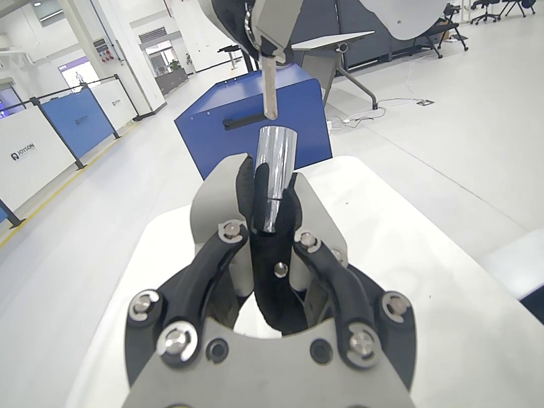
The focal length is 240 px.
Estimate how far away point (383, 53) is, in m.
3.875
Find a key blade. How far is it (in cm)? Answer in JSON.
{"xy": [269, 90], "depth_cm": 13.7}
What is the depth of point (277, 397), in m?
0.051
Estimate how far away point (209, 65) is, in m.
6.900
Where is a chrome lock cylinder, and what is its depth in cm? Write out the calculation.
Location: (273, 175)
Edge pixels: (267, 231), (279, 126)
Apparent size = √((279 − 267)² + (231 − 126)²) = 106 px
Real size ≈ 4.9 cm
Distance = focal length × real size ÷ apparent size = 240 × 4.9 ÷ 106 = 11.1 cm
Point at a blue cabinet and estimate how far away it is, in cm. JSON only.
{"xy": [252, 115], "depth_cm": 64.4}
